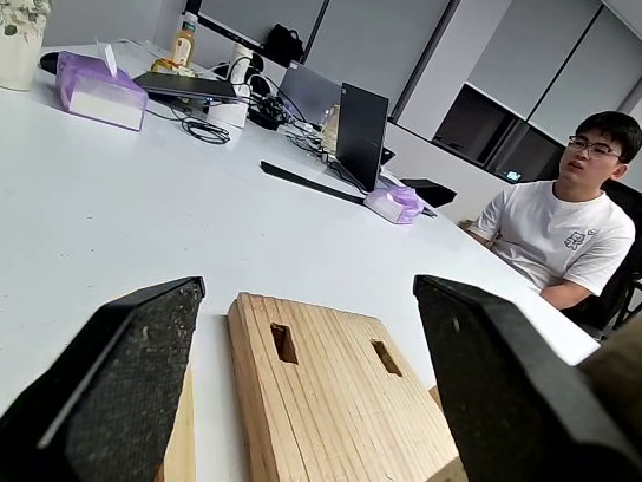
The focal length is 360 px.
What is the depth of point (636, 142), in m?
1.011
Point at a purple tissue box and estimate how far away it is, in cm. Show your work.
Pixel: (97, 96)
Endpoints: (93, 118), (106, 66)
Size in pixels = √((106 − 93)² + (118 − 66)²) = 54 px
Real size ≈ 7.5 cm
Depth = focal length × real size ÷ size in pixels = 360 × 7.5 ÷ 54 = 50.0 cm
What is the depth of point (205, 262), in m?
0.320
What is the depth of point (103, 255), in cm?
26.7
